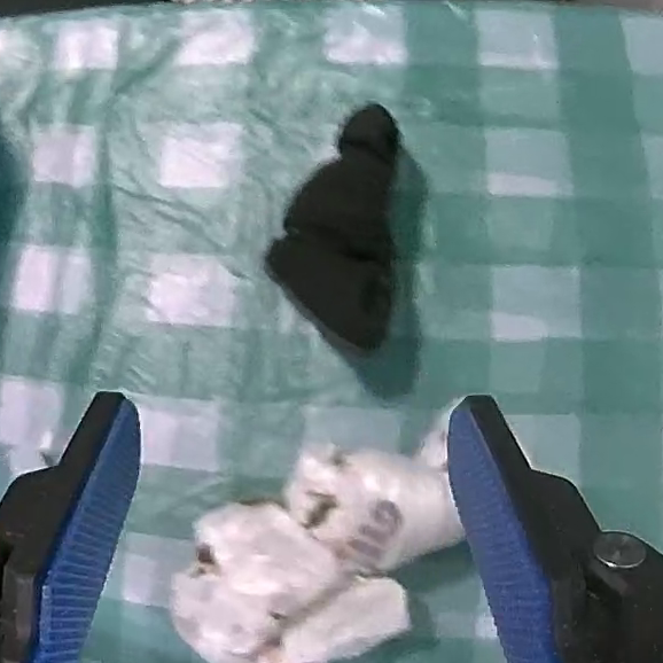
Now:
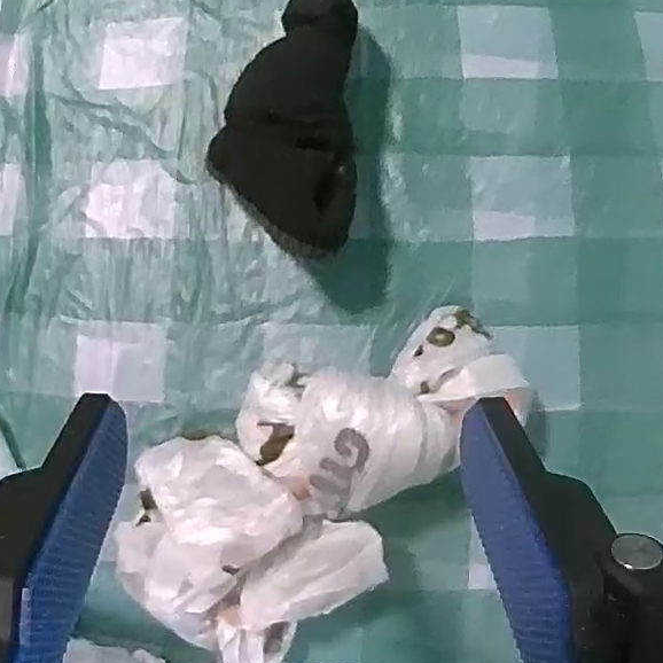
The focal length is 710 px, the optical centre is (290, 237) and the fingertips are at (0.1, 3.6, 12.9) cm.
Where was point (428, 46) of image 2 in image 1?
[459, 163]
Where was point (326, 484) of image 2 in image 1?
[363, 546]
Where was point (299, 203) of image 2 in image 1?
[347, 307]
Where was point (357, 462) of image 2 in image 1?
[391, 529]
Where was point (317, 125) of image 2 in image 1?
[363, 238]
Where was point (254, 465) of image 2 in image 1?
[301, 528]
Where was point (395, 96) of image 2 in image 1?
[429, 209]
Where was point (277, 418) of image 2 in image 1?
[322, 489]
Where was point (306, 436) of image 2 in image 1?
[348, 506]
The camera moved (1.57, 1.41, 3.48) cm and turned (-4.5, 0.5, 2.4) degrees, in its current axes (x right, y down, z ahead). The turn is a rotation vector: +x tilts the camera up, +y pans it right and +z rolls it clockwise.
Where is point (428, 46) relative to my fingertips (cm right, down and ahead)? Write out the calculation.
Match in image 1: (459, 163)
Lens distortion: too large to triangulate
Depth ≈ 24.8 cm
Right of the camera ≈ 5.0 cm
Down from the camera ≈ -6.9 cm
Offset = (right, down, depth) - fingertips = (5.0, -6.9, 24.8) - (0.1, 3.6, 12.9) = (4.9, -10.5, 11.9) cm
Would closing now pinch that exact spot? no
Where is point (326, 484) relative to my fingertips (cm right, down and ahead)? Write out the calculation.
Match in image 1: (363, 546)
Lens distortion: too large to triangulate
Depth ≈ 18.5 cm
Right of the camera ≈ 1.0 cm
Down from the camera ≈ 6.7 cm
Offset = (right, down, depth) - fingertips = (1.0, 6.7, 18.5) - (0.1, 3.6, 12.9) = (0.9, 3.1, 5.6) cm
Would closing now pinch that exact spot? no
